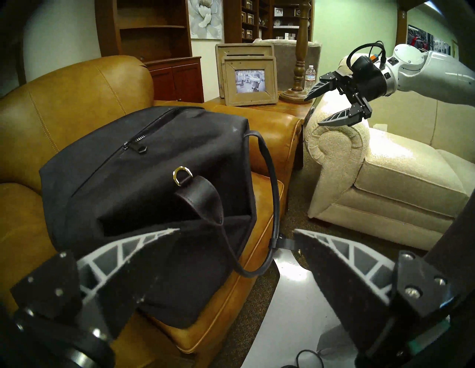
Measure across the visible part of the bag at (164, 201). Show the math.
Physical size: about 33.3 cm
Edges: (109, 123), (223, 283)
Size in pixels = sqrt((223 - 109)^2 + (283 - 123)^2) = 196 px
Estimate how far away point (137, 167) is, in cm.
21.4
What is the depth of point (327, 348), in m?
0.452
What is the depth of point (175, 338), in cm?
27.6
